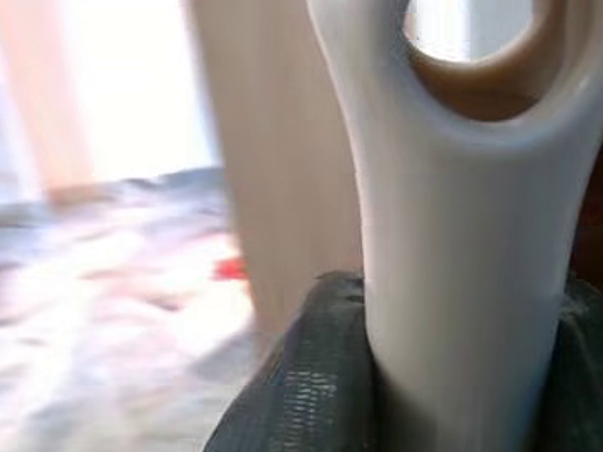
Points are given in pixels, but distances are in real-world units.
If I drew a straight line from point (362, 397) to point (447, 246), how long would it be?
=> 17mm.
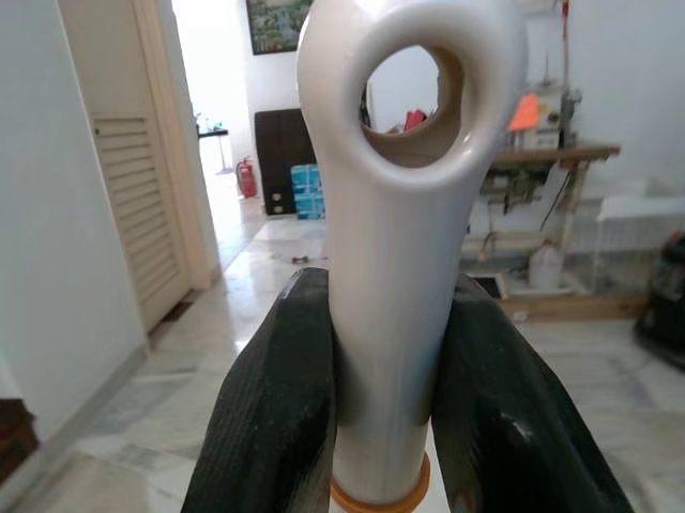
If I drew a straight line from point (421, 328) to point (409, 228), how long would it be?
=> 17mm.
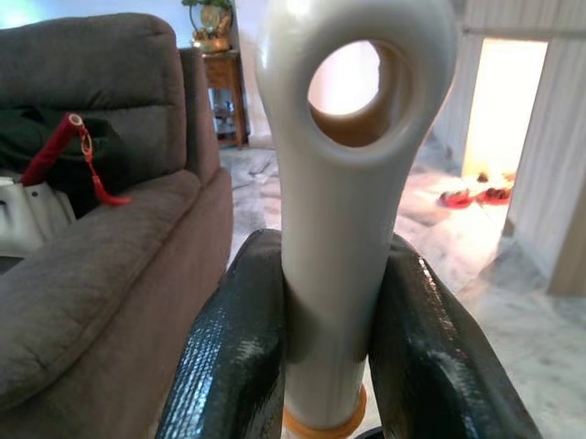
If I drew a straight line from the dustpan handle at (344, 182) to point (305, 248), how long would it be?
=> 14mm.
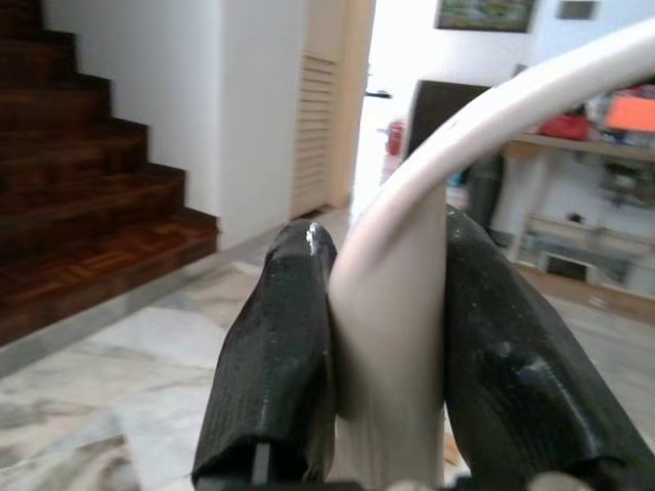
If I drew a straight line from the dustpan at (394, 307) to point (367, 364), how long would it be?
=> 12mm.
